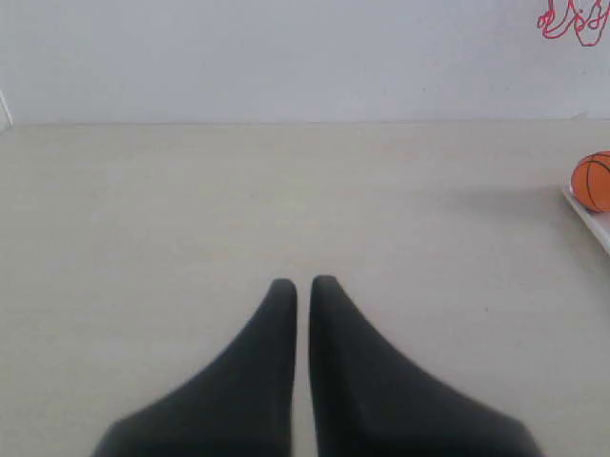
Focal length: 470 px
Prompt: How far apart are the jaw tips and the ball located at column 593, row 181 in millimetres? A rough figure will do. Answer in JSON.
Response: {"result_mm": 432}

